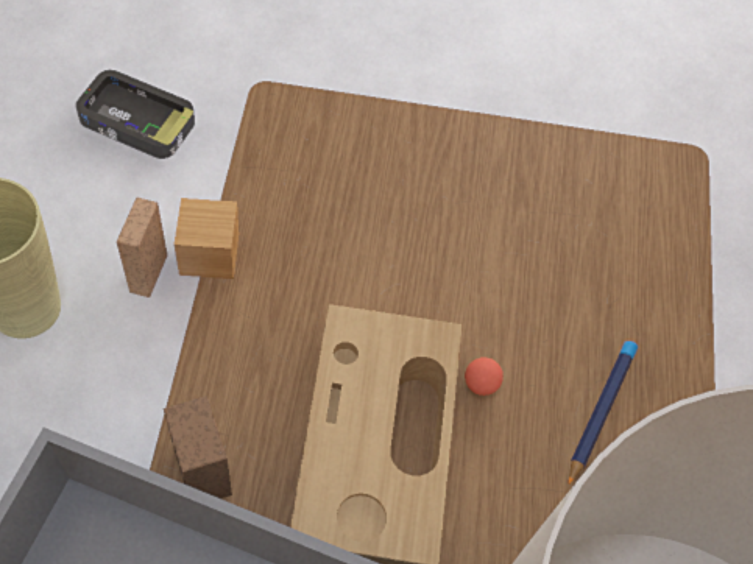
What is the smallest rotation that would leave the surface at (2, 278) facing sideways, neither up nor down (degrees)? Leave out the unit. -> 3
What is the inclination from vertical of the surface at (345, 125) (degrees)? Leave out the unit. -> 90
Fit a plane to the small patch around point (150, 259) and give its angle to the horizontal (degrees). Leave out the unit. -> 90
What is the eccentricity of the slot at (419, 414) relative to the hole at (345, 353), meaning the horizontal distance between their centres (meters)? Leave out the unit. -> 0.06
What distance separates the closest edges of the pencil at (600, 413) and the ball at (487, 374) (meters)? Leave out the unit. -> 0.06
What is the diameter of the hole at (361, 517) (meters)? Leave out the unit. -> 0.03
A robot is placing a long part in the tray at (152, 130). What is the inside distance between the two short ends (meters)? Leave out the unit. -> 0.07
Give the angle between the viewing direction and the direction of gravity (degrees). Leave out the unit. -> 32
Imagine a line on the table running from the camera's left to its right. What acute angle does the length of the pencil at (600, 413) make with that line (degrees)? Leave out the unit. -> 63
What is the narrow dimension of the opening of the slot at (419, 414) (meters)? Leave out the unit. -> 0.03
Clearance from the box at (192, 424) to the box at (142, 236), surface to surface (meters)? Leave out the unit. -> 0.12
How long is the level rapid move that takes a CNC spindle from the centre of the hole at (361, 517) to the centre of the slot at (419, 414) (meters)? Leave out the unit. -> 0.08
